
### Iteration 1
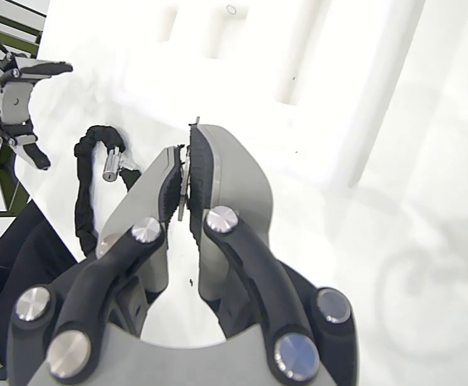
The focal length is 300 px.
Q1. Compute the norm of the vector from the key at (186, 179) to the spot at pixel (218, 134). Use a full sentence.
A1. The spot at pixel (218, 134) lies at a distance from the key at (186, 179) of about 23 millimetres.

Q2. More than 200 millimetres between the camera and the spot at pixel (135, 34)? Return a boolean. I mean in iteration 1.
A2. true

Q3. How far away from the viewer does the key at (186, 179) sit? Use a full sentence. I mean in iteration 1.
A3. Relative to the camera, the key at (186, 179) sits at a depth of 121 millimetres.


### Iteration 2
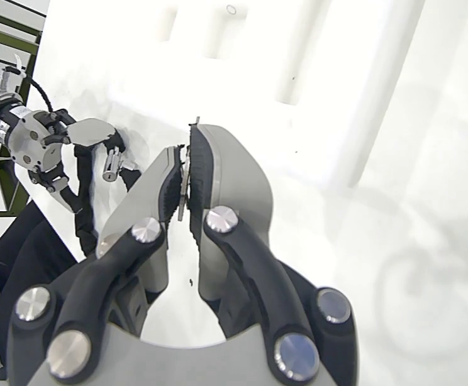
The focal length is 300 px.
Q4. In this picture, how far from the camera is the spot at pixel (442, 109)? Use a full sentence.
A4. The spot at pixel (442, 109) lies at roughly 203 millimetres from the camera.

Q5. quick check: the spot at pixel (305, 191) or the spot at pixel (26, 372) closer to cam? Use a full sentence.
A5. The spot at pixel (305, 191) and the spot at pixel (26, 372) differ in depth, and the closer of them is the spot at pixel (26, 372).

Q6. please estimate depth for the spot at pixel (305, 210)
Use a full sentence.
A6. The camera is separated from the spot at pixel (305, 210) by 263 millimetres.

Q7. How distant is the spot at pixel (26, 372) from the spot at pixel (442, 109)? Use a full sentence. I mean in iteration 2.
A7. The distance of the spot at pixel (442, 109) from the spot at pixel (26, 372) is about 247 millimetres.

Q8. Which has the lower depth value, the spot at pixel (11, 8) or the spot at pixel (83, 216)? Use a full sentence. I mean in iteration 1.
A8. Comparing the spot at pixel (11, 8) and the spot at pixel (83, 216), the smaller distance from the camera belongs to the spot at pixel (83, 216).

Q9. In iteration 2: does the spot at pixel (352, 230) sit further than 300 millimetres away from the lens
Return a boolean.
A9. false

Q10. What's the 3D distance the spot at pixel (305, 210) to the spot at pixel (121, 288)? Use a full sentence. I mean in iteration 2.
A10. Measured in 3D, the distance from the spot at pixel (305, 210) to the spot at pixel (121, 288) is 205 millimetres.

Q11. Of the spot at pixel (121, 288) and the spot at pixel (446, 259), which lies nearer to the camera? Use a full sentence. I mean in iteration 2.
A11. Of the spot at pixel (446, 259) and the spot at pixel (121, 288), the one nearer the lens is the spot at pixel (121, 288).

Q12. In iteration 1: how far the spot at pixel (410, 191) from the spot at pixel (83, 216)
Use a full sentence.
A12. Measured in 3D, the distance from the spot at pixel (410, 191) to the spot at pixel (83, 216) is 425 millimetres.

